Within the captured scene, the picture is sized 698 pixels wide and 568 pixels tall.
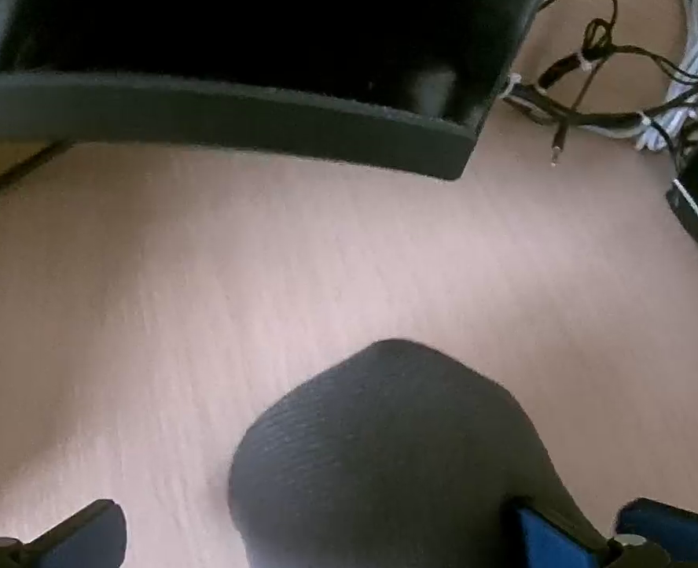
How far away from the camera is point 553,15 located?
0.375 meters

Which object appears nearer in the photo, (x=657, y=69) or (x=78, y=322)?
(x=78, y=322)

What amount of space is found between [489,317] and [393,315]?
53 millimetres

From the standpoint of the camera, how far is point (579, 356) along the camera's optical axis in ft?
0.940

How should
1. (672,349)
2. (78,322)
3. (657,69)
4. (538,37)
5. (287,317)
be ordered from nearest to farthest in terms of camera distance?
(78,322), (287,317), (672,349), (538,37), (657,69)

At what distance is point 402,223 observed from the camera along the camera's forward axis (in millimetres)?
299

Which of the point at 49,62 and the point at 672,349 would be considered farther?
the point at 672,349

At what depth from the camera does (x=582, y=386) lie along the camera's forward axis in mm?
274

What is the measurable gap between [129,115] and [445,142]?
0.085 metres

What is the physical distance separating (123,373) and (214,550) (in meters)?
0.069

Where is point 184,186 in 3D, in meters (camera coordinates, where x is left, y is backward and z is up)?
(0.074, -0.259, 0.046)

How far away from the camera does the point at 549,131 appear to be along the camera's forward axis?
0.447 m

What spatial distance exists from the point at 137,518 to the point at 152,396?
44mm

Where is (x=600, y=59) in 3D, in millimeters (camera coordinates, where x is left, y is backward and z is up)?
(-187, -388, 172)

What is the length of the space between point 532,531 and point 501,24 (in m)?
0.122

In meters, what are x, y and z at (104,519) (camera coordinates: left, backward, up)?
(0.053, -0.113, -0.051)

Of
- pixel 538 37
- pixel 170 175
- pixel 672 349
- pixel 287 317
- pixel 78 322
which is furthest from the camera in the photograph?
pixel 538 37

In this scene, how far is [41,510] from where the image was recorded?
0.494 ft

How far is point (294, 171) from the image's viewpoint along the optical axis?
11.58 inches

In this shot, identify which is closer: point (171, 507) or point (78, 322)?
point (171, 507)

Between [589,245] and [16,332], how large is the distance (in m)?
0.328

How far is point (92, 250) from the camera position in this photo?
8.62 inches

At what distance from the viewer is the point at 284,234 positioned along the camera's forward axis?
263 millimetres
